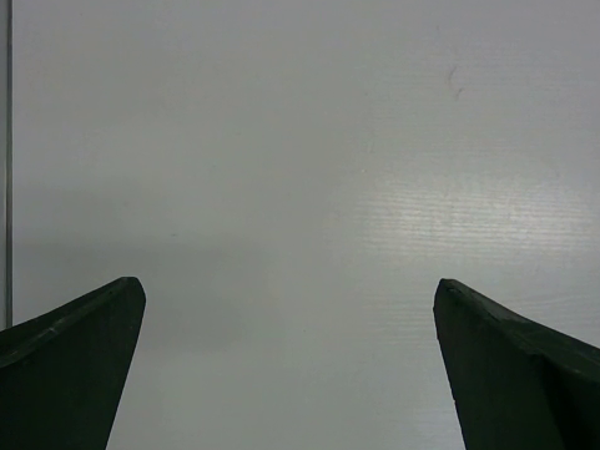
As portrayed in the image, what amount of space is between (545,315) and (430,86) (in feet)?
0.682

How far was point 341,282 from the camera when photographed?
0.389 metres

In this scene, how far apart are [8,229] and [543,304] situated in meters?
0.435

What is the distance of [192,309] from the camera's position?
38.7 cm

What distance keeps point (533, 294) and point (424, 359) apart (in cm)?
10.3

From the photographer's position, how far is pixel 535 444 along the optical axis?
3.32 inches

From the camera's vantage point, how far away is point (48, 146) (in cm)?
38.4

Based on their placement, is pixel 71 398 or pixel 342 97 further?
pixel 342 97

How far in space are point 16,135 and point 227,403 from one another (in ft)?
0.885

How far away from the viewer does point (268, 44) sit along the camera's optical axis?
0.387 m

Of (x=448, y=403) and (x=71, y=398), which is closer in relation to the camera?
(x=71, y=398)

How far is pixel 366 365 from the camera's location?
38.9 centimetres

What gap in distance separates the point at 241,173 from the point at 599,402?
33.9 centimetres

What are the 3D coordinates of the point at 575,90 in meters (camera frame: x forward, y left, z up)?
(0.391, -0.223, 0.109)

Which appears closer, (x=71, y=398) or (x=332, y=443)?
(x=71, y=398)

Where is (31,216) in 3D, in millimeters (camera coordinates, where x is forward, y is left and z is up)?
(384, 211, 7)

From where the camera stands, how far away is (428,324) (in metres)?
0.390

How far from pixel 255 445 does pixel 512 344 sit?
34.2 centimetres

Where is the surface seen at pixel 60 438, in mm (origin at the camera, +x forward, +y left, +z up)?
(102, 51, -45)

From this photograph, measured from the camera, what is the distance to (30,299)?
384mm

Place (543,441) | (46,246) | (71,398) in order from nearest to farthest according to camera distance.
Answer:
(543,441), (71,398), (46,246)

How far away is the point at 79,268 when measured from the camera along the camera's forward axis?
0.385m

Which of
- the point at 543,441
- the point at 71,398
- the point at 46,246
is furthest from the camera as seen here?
the point at 46,246
